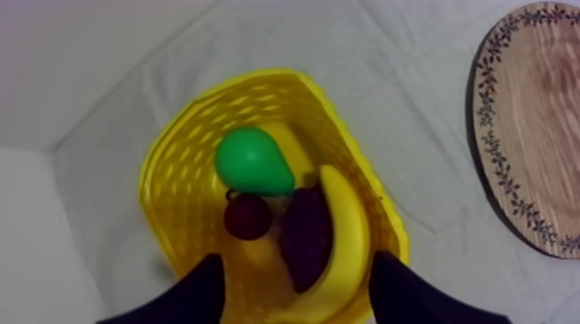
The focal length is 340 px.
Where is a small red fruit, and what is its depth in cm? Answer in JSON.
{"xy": [248, 215], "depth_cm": 34.0}
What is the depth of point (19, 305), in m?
0.283
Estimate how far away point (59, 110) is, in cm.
40.2
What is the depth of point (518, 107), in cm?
31.2
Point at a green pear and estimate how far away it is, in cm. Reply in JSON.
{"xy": [252, 162], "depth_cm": 30.9}
